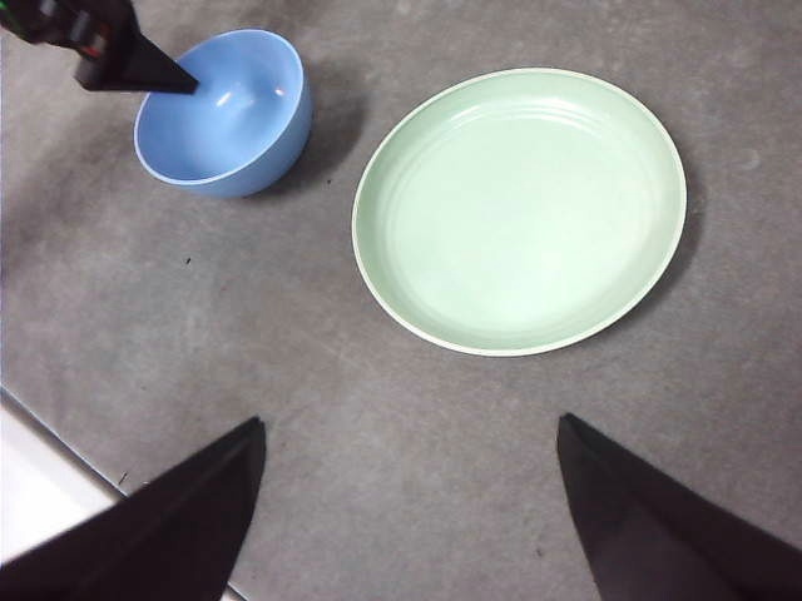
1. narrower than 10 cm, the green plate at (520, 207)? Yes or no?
no
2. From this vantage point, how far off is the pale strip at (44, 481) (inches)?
Close to 15.1 in.
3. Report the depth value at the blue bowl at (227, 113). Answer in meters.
Close to 0.455 m.
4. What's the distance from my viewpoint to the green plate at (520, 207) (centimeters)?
36.5 cm, roughly.
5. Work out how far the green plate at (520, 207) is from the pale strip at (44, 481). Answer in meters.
The distance is about 0.369 m.
